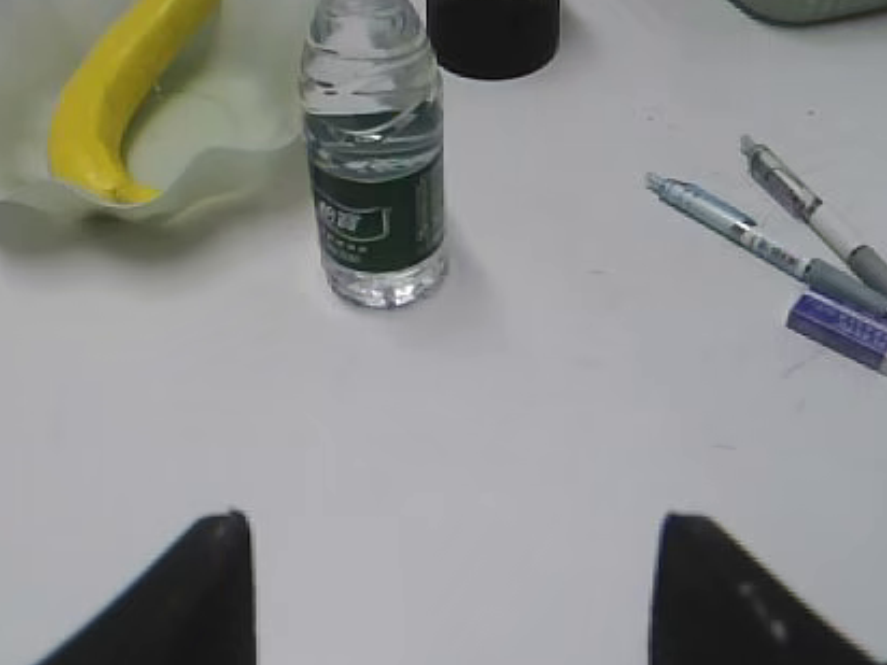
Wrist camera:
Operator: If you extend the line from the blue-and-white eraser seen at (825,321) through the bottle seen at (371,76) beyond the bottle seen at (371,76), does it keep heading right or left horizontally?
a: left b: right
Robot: a
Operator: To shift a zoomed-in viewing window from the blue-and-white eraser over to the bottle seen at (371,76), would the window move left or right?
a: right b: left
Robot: b
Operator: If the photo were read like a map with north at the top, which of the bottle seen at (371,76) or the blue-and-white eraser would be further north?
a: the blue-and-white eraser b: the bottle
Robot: b
